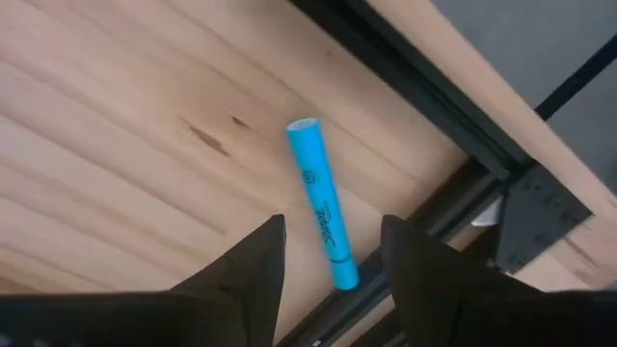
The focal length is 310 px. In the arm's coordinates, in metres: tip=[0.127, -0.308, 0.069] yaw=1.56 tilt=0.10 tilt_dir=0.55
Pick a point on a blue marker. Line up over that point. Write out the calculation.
Blue marker: at (303, 131)
Where the gripper would land: (319, 160)
Error right in the picture ≈ -0.008 m
Error up in the picture ≈ 0.016 m
Picture right, in the arm's axes = (cos(yaw), sin(yaw)) = (cos(1.56), sin(1.56)) = (0.011, 1.000)
Picture up, in the arm's axes = (-sin(yaw), cos(yaw)) = (-1.000, 0.011)
Move = error right * picture right + error up * picture up = -0.008 * (0.011, 1.000) + 0.016 * (-1.000, 0.011) = (-0.016, -0.008) m
Target = tip + move = (0.127, -0.308) + (-0.016, -0.008) = (0.111, -0.316) m
Distance to move = sqrt((-0.016)^2 + (-0.008)^2) = 0.018 m
Lined up before the move (within 0.02 m)? 0.018 < 0.02, so yes
